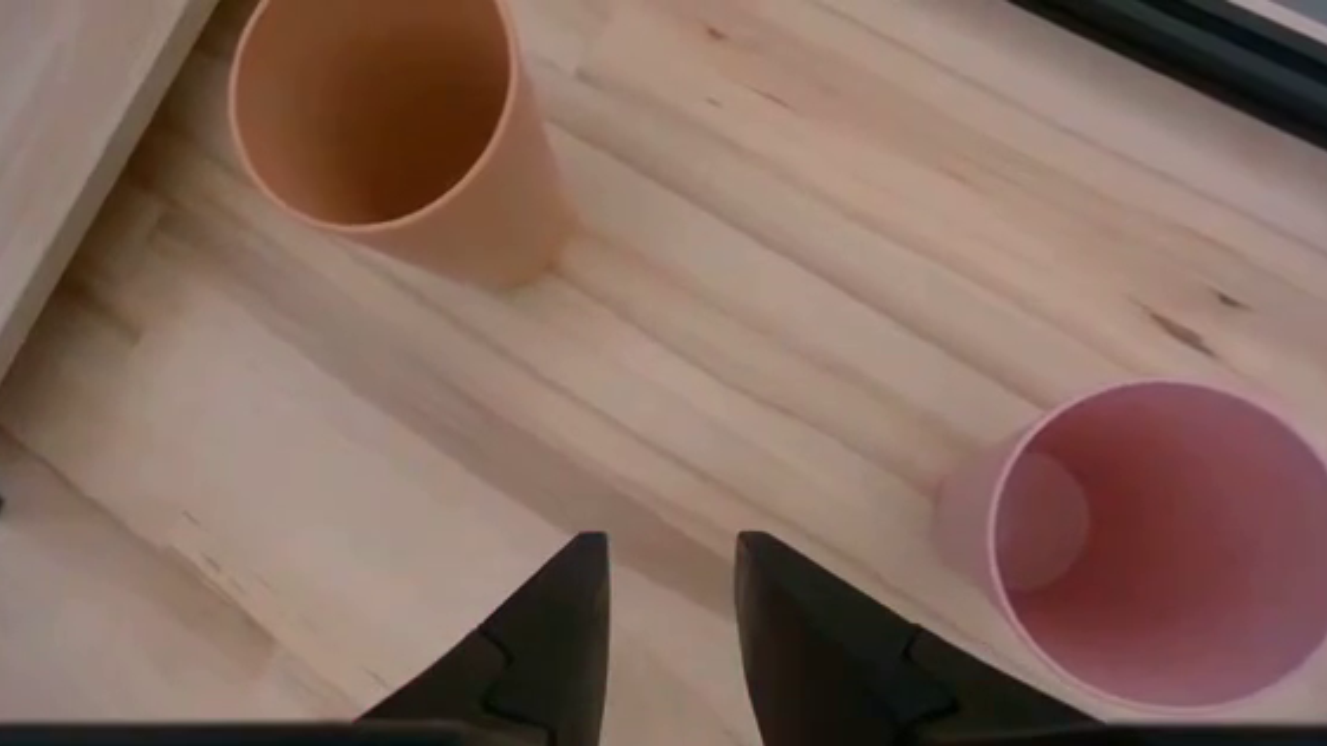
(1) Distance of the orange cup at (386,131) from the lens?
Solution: 27.0 centimetres
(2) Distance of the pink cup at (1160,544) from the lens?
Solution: 24.4 centimetres
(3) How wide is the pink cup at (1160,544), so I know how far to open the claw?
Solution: 10.3 centimetres
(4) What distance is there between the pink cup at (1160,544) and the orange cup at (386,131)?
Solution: 29.5 centimetres
